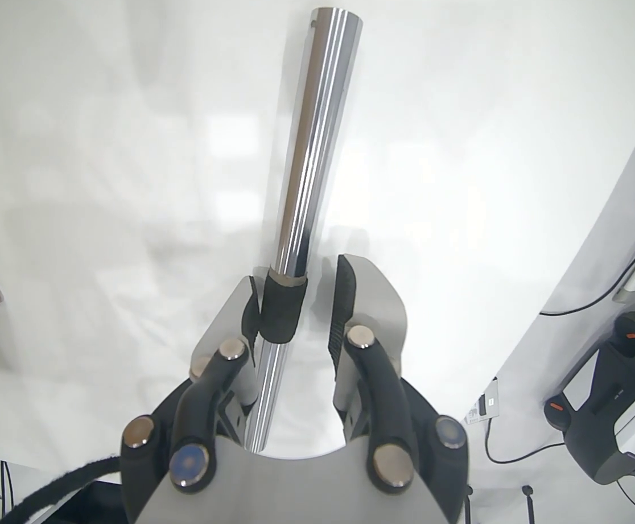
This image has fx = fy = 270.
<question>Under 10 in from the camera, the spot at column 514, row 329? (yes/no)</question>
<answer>yes</answer>
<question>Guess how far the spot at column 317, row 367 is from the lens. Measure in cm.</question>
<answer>15.8 cm</answer>
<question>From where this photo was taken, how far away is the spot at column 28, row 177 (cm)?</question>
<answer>10.4 cm</answer>
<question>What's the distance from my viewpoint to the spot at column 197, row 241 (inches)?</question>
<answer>4.8 in</answer>
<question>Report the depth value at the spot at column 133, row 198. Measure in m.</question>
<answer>0.112 m</answer>
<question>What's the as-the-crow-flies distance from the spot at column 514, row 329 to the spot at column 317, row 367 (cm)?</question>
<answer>11.2 cm</answer>
